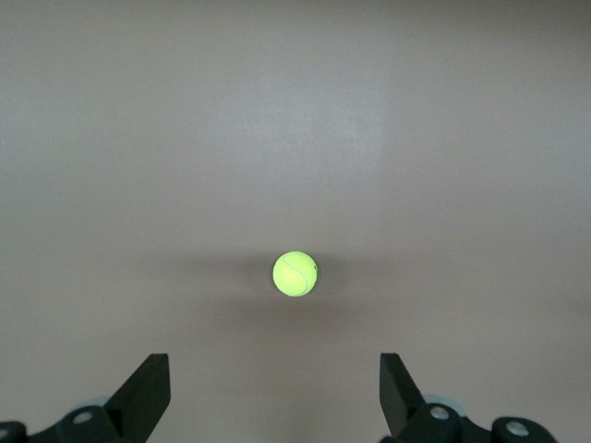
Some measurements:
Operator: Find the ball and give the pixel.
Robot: (x=294, y=273)
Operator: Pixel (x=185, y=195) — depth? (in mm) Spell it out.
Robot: Five hundred forty-seven millimetres
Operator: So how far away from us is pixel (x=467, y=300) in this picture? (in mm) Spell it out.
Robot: Five hundred sixty-seven millimetres
